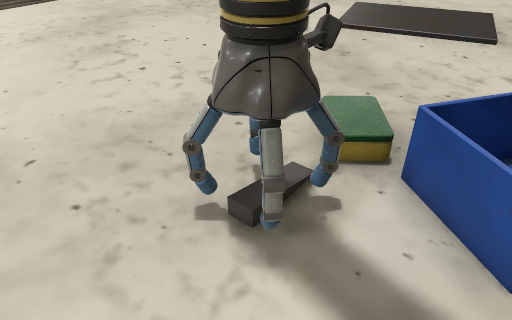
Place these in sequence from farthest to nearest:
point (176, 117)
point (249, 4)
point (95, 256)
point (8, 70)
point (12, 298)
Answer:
point (8, 70) > point (176, 117) > point (95, 256) > point (12, 298) > point (249, 4)

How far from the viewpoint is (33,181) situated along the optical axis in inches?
15.13

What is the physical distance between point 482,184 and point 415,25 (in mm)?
594

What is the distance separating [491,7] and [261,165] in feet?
3.09

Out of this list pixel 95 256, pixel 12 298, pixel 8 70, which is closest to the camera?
pixel 12 298

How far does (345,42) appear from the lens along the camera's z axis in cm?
72.5

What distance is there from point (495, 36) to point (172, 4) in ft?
2.39

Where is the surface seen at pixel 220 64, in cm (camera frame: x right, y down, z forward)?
(-2.4, -6.4, 26.1)

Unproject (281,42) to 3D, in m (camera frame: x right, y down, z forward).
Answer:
(0.016, -0.075, 0.247)

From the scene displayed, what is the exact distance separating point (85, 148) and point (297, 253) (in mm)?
272

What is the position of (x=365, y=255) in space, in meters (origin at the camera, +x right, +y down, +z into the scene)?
(0.085, 0.074, 0.302)

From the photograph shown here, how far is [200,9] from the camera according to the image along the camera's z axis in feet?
3.09

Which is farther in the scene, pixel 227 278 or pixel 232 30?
pixel 227 278

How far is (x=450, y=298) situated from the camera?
269 mm

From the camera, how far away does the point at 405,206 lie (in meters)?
0.35

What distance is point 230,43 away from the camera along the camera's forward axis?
0.840ft

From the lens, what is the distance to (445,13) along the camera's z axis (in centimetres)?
84.9

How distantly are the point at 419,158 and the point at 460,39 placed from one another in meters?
0.49

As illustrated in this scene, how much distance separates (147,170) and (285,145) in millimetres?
151

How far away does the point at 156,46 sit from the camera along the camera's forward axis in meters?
0.72

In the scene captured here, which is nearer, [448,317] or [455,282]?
[448,317]

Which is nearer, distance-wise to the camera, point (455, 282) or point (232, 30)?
point (232, 30)

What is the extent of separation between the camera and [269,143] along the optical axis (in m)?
0.26
